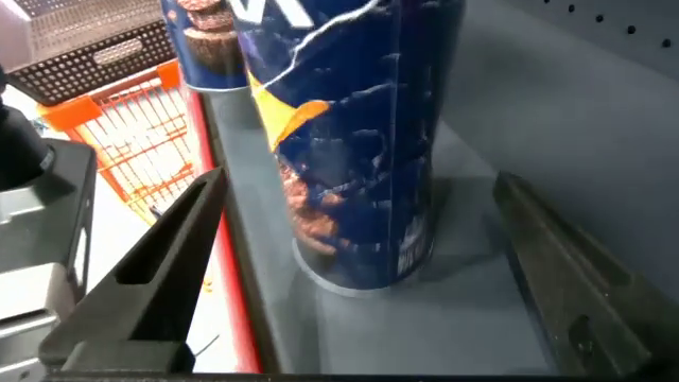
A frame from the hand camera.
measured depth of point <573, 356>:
83 millimetres
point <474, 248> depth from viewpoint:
175 millimetres
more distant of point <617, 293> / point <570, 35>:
Point <570, 35>
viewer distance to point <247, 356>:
149 millimetres
